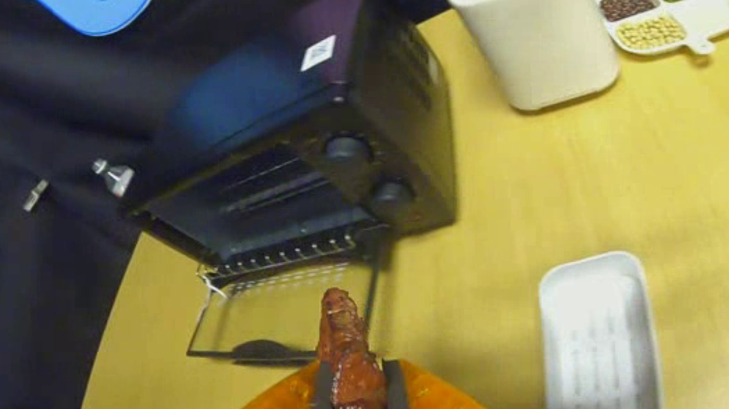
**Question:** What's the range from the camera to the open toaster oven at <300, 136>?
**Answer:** 32.5 centimeters, roughly.

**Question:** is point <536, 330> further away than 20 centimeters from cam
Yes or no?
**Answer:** yes

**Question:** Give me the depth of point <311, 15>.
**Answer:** Looks like 43.7 centimeters.

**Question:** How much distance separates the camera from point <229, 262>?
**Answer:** Around 53.7 centimeters.

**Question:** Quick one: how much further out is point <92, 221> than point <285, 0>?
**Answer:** Depth difference is 34.2 centimeters.

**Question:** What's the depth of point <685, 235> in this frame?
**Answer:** The camera is 27.6 centimeters from point <685, 235>.

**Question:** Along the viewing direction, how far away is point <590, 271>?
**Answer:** Looks like 30.5 centimeters.

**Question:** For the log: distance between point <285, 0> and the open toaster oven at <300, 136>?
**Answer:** It's about 55.6 centimeters.

